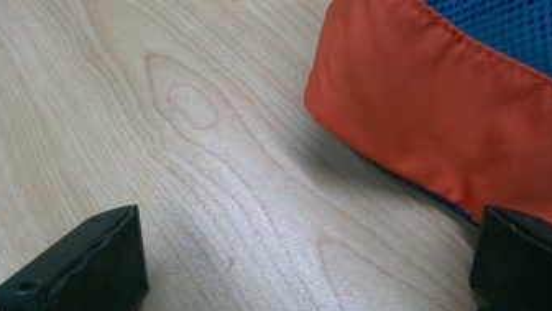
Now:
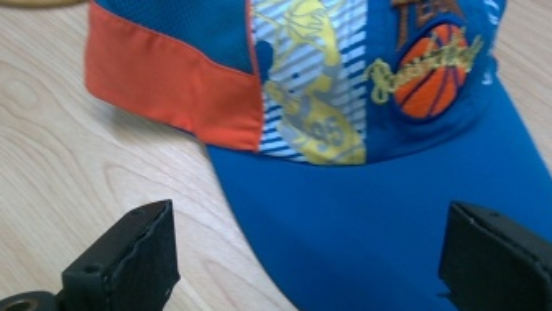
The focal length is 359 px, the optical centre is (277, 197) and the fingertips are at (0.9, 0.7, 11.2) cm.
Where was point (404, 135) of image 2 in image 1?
out of view
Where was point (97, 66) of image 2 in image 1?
[346, 78]
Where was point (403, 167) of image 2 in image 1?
out of view
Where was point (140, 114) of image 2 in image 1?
[382, 164]
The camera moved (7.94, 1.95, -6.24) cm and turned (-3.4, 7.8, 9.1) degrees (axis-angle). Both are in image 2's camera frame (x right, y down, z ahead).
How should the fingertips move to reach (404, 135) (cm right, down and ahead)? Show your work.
Match in image 1: out of view, so can't triangulate
Depth by eye ≈ 13.2 cm
Right of the camera = (x - centre x) × depth / focal length = (404 - 277) × 13.2 / 359 = 4.7 cm
Down from the camera = (y - centre y) × depth / focal length = (135 - 197) × 13.2 / 359 = -2.3 cm
Offset = (right, down, depth) - fingertips = (4.7, -2.3, 13.2) - (0.9, 0.7, 11.2) = (3.8, -3.0, 2.0) cm
Between the fingers? no
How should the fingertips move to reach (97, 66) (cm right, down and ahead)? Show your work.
Match in image 1: (346, 78)
Lens distortion: small
Without the rotation = (346, 78) rotated by (3.4, -7.8, -9.1) degrees = (276, 50)
Parallax in x = 276 - 97 = 179 px
Pixels from centre = 276 - 277 = -1 px
Depth = (focal length × move right - pixels from centre × move ahead) / parallax = (359 × 7.94 - (-1) × (-6.24)) / 179 = (2850.46 - 6.24) / 179 = 2844.22 / 179 = 15.9 cm
Right of the camera = (x - centre x) × depth / focal length = (97 - 277) × 15.9 / 359 = -8.0 cm
Down from the camera = (y - centre y) × depth / focal length = (66 - 197) × 15.9 / 359 = -5.8 cm
Offset = (right, down, depth) - fingertips = (-8.0, -5.8, 15.9) - (0.9, 0.7, 11.2) = (-8.9, -6.5, 4.7) cm
Between the fingers? no
